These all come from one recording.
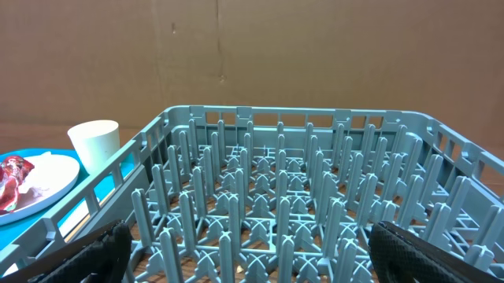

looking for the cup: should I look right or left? Left
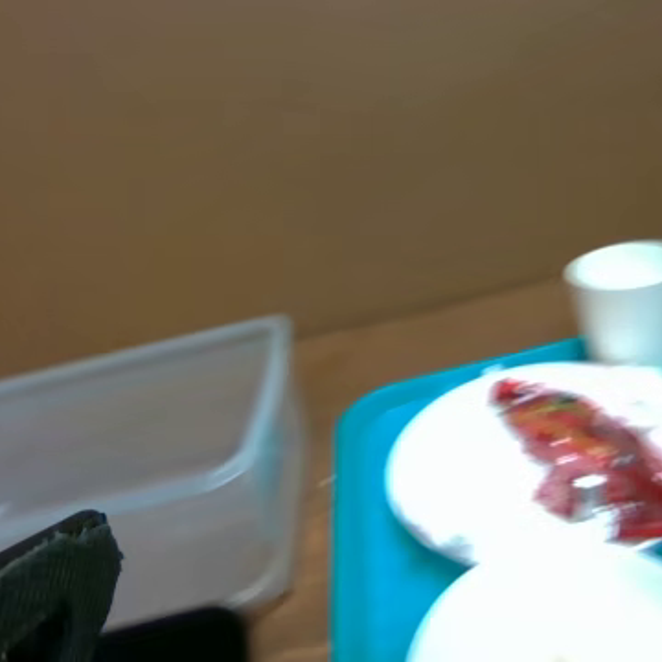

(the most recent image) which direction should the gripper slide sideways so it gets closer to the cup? Right
